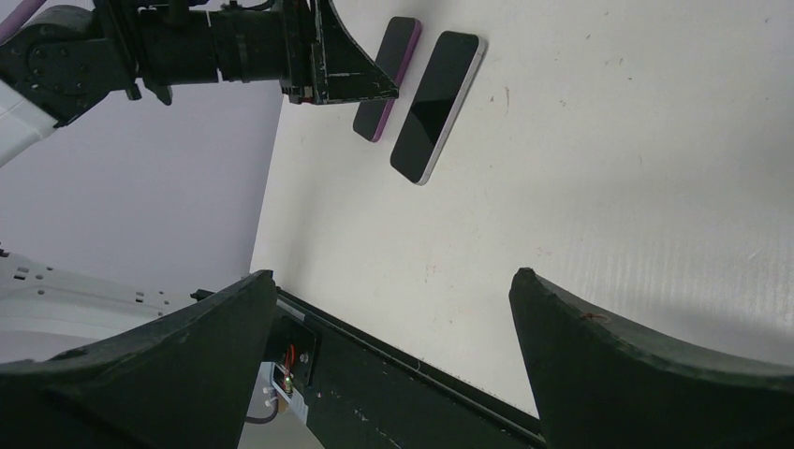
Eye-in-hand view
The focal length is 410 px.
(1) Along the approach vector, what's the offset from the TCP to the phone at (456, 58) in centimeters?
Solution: 28.4
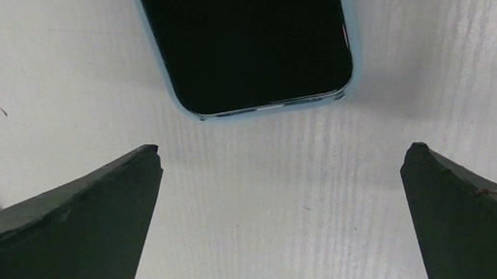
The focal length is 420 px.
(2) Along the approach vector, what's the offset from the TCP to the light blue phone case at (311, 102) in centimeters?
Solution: 2.0
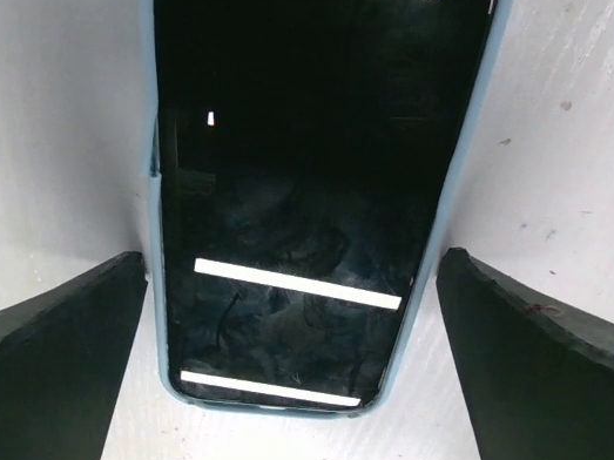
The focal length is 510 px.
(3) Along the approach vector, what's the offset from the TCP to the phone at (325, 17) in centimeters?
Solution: 1.5
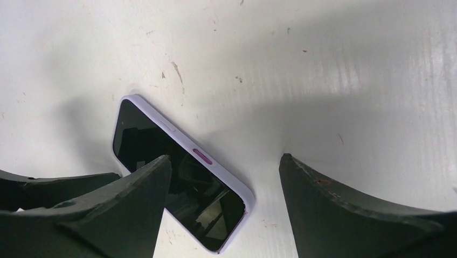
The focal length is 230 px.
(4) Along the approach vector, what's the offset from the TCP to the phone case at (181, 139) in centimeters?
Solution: 3.8
